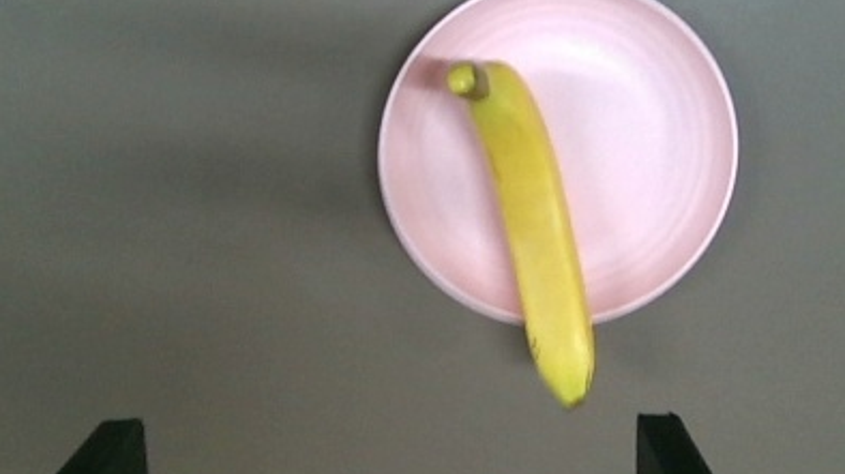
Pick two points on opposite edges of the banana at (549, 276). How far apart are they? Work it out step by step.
True span ≈ 18.0 cm
Edge pixels: (484, 64), (586, 393)
Span in the image = √((586 − 484)² + (393 − 64)²) = 344 px
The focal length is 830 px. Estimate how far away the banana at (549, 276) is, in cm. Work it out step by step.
Depth = focal length × true span ÷ span in the image = 830 × 18.0 ÷ 344 = 43.4 cm
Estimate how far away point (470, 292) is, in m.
0.48
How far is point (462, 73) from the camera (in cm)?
42.8
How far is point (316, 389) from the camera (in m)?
0.51
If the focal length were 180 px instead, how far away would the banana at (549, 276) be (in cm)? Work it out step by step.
Depth = focal length × true span ÷ span in the image = 180 × 18.0 ÷ 344 = 9.4 cm
